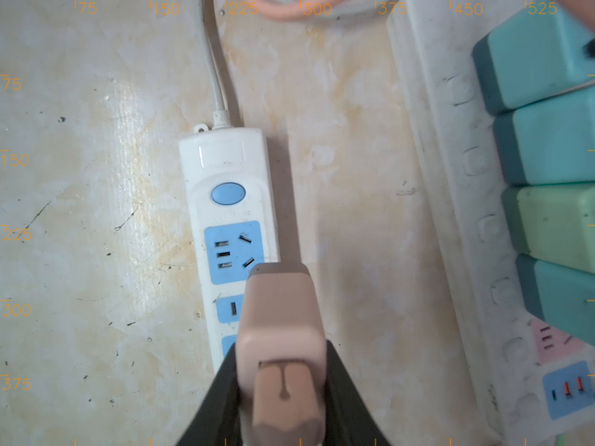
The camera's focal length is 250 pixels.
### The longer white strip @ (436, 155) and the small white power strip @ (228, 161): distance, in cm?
approximately 13.2 cm

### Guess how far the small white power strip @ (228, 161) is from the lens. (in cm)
approximately 14.3 cm

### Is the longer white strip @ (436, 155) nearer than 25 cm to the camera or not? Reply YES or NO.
YES

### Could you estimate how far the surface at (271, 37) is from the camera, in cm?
approximately 16.3 cm

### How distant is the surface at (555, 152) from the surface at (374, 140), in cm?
approximately 9.2 cm

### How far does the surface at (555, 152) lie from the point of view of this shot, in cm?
approximately 13.3 cm

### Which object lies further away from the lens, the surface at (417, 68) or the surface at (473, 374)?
the surface at (473, 374)

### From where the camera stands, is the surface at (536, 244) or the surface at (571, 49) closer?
the surface at (571, 49)

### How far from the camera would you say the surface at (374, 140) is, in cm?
approximately 18.2 cm

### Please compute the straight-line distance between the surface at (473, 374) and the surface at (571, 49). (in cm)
approximately 20.8 cm

